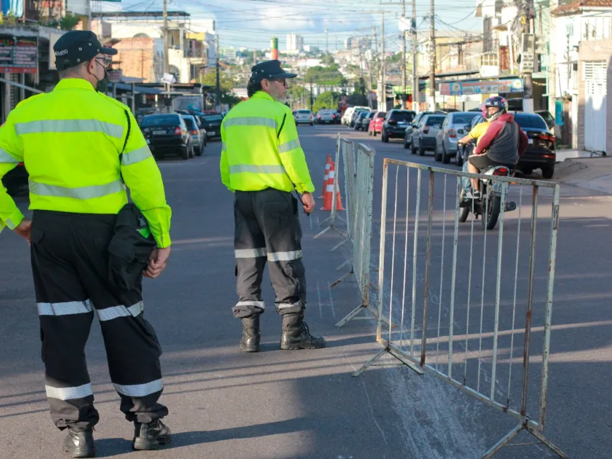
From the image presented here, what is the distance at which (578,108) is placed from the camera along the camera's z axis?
3622 centimetres

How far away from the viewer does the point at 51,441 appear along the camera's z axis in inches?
194

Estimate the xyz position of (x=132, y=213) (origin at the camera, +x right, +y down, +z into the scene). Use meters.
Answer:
(-0.82, -0.07, 4.46)

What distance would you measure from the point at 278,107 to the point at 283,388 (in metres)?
1.97

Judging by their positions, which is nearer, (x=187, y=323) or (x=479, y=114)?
(x=187, y=323)

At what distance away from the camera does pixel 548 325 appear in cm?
447

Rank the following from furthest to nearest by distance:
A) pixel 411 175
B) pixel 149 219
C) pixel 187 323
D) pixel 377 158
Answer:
pixel 377 158 → pixel 411 175 → pixel 187 323 → pixel 149 219

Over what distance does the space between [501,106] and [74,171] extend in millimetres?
9947

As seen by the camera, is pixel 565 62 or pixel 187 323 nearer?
pixel 187 323

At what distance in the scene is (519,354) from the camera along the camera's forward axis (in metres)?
6.56

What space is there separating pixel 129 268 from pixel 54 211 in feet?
1.50

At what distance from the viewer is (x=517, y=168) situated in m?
23.8

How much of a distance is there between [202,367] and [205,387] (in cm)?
47

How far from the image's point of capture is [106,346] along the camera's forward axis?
4671 millimetres

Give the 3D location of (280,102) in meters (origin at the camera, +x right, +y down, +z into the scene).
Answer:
(-0.18, -0.92, 6.82)

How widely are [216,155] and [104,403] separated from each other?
104ft

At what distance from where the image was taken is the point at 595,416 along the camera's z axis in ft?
17.3

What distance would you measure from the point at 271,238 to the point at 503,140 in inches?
296

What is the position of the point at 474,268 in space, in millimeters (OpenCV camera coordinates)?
(1824, 425, 10220)

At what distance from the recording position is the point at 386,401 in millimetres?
5547

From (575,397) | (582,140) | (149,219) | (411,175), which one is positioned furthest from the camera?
(582,140)

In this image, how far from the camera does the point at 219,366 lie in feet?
20.8

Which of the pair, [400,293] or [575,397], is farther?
[400,293]
